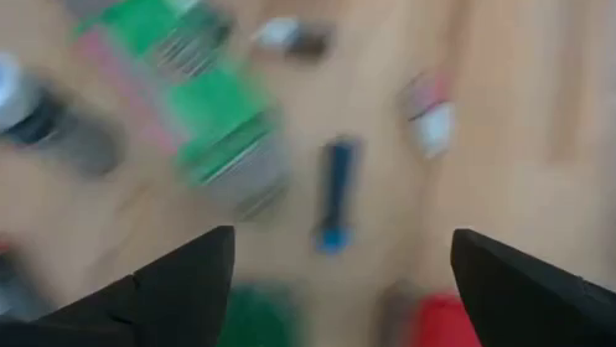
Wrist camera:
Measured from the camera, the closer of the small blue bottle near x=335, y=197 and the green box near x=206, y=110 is the green box.
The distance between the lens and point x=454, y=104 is 26.3cm.
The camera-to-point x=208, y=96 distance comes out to 13.1cm.
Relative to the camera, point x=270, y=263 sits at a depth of 24.0cm.
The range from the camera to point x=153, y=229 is 24.3cm.
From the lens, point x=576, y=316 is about 6.2cm away.
